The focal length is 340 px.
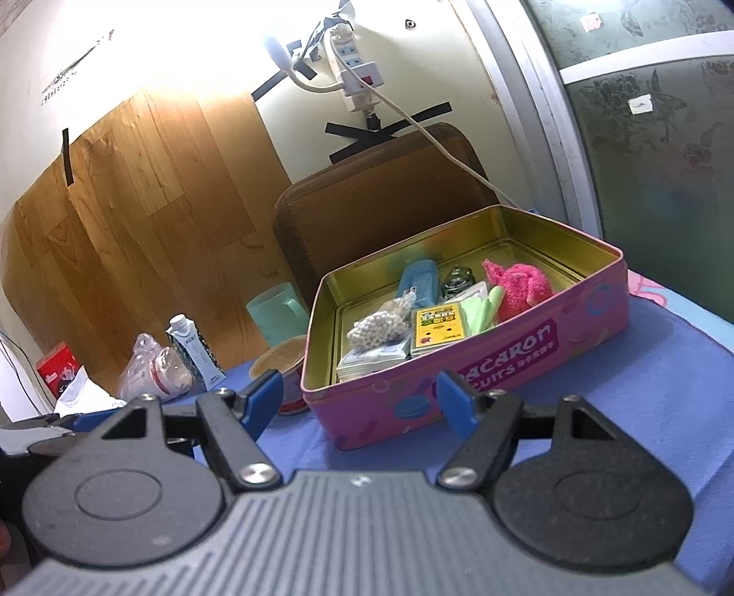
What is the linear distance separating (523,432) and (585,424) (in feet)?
0.061

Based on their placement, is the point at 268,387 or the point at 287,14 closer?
the point at 268,387

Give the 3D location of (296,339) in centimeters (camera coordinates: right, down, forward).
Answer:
(-7.4, 5.5, 39.6)

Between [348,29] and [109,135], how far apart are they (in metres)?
0.464

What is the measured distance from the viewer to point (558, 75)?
1.155ft

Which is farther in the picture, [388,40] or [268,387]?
[388,40]

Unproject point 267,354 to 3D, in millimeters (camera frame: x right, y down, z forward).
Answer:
(-111, 74, 398)

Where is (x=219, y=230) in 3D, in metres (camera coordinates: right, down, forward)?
(-0.241, -0.109, 0.548)

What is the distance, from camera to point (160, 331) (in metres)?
0.595

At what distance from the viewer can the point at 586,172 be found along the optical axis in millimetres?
400

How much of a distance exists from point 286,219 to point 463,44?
0.463 metres

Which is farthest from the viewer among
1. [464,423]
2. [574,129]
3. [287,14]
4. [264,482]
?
[287,14]

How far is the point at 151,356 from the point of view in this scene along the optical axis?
0.528 metres

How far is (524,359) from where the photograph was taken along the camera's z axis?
23.8 centimetres

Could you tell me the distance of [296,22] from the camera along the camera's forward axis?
1.469ft

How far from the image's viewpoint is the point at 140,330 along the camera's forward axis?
0.590 meters

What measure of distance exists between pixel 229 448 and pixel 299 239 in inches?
19.58

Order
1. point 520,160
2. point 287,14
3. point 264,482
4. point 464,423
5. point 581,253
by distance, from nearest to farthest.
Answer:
point 264,482, point 464,423, point 581,253, point 287,14, point 520,160

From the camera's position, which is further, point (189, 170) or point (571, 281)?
point (189, 170)

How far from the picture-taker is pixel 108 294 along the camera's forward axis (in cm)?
55.6

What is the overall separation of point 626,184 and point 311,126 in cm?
49.0

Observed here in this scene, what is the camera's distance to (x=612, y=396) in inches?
7.48

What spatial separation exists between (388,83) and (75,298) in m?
0.756
